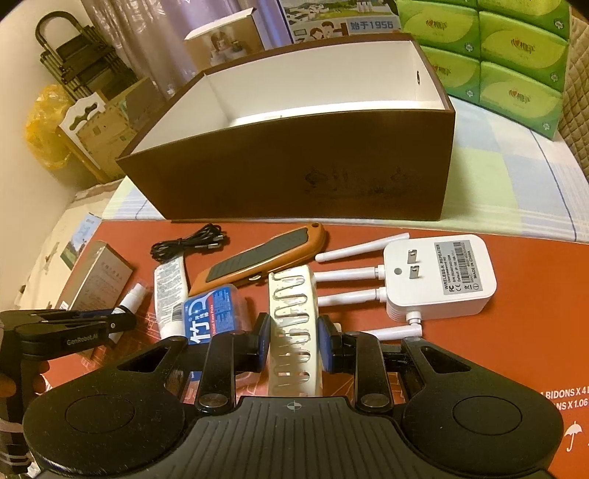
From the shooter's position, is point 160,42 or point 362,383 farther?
point 160,42

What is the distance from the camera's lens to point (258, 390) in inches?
7.55

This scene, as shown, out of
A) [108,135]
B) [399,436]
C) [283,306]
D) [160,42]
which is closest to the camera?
[399,436]

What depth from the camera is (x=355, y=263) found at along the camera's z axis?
243 mm

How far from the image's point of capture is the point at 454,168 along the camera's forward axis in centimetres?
26.4

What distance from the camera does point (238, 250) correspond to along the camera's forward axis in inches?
11.46

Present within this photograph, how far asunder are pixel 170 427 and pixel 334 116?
0.620 feet

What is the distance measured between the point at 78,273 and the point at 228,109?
14.45 inches

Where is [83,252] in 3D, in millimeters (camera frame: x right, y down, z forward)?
(-385, -5, 395)

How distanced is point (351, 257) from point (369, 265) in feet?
0.061

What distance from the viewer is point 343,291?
0.230 m

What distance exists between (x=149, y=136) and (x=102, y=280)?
19.3cm

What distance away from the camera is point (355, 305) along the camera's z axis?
0.723 feet

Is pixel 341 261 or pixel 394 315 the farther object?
pixel 341 261

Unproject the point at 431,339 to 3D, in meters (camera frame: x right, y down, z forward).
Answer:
(0.105, 0.064, 0.185)

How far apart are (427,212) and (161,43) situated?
1.772 metres

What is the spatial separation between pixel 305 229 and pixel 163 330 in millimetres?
163

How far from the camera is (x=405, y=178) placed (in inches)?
8.03

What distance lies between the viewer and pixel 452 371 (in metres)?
0.068

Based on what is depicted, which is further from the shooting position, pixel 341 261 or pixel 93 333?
pixel 341 261

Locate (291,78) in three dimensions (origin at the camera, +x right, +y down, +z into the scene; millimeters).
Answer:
(-6, -276, 367)

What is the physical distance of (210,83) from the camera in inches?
15.47

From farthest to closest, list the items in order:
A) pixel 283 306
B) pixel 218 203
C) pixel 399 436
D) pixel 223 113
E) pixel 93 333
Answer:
pixel 223 113
pixel 218 203
pixel 93 333
pixel 283 306
pixel 399 436
